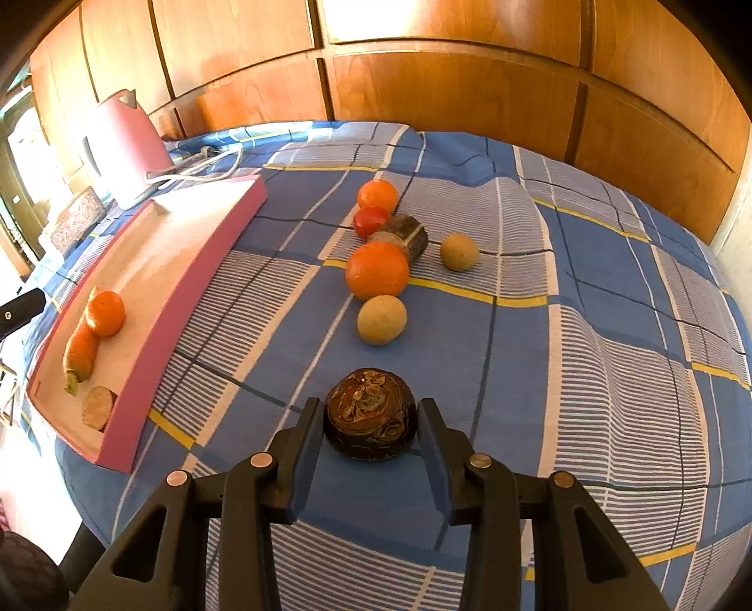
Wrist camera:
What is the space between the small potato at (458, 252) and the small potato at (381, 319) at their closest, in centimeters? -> 5.7 centimetres
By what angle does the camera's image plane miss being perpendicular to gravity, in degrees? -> 41°
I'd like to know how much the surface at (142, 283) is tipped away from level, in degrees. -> 1°
